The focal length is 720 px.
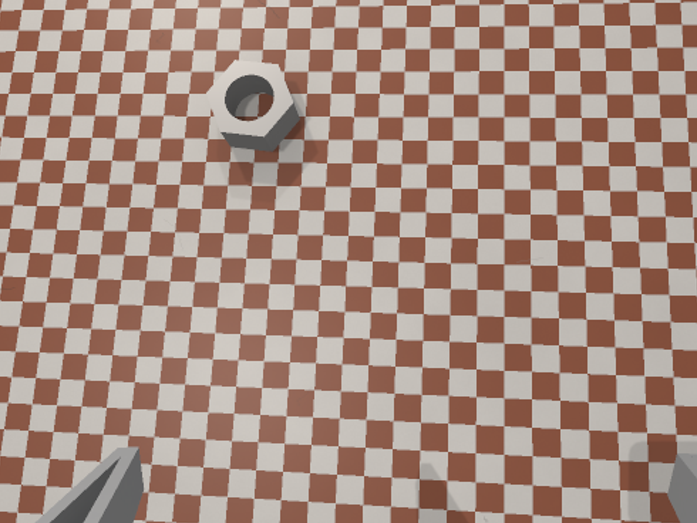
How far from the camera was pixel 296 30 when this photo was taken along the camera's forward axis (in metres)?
0.318

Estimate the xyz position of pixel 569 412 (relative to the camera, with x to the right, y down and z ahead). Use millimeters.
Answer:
(84, 57, 272)

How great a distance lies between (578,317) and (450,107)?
0.101 m

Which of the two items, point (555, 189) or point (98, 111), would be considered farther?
point (98, 111)

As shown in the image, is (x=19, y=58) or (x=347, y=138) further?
(x=19, y=58)

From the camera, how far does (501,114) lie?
300 mm

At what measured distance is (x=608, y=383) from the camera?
27.3 centimetres

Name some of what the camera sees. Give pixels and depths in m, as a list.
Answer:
- nut (243, 87): 0.305 m

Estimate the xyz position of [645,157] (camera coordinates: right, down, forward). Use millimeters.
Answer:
(120, -42, 290)

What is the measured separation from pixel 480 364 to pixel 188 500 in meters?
0.124

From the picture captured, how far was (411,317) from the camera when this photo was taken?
11.25 inches

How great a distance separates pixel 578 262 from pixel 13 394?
23.4 centimetres

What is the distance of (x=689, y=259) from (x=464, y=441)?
0.113 m

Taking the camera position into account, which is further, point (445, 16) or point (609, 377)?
point (445, 16)

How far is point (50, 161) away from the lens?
12.44 inches

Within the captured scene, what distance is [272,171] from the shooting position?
305mm

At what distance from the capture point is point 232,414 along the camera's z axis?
0.284 m

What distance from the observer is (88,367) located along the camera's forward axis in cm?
29.4
